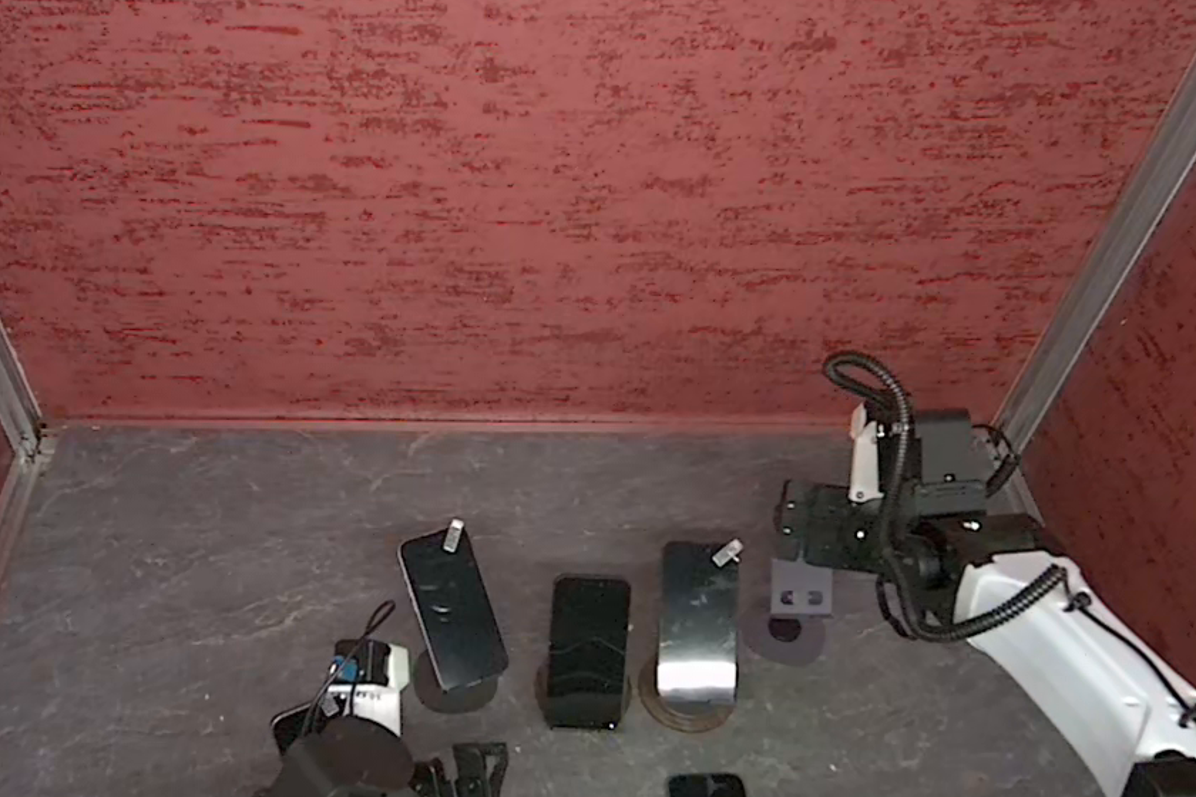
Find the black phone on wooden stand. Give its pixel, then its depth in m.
(588, 635), 0.944 m
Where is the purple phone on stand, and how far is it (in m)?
(450, 594), 0.962 m
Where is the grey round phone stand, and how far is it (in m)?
(430, 688), 0.953 m
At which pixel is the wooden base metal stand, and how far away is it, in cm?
(692, 710), 98.6 cm
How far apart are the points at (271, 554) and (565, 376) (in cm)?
39.6
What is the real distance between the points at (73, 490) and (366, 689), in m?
0.65
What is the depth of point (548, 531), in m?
1.14
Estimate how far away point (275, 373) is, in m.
1.21
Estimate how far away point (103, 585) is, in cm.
109.2
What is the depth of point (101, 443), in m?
1.22
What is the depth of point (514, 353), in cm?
117.7
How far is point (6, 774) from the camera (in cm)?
95.1
